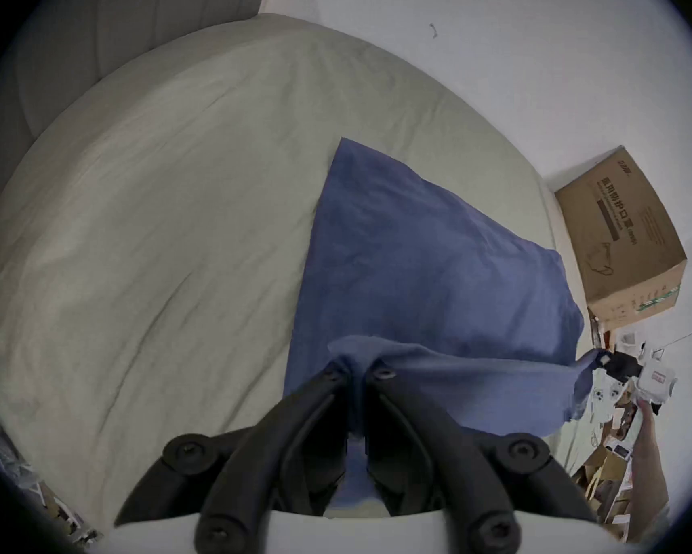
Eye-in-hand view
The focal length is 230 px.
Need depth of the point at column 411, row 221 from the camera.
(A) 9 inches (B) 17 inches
A
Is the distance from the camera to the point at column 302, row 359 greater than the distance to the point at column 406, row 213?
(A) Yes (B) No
B
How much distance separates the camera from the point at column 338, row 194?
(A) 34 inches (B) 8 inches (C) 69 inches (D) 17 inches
B
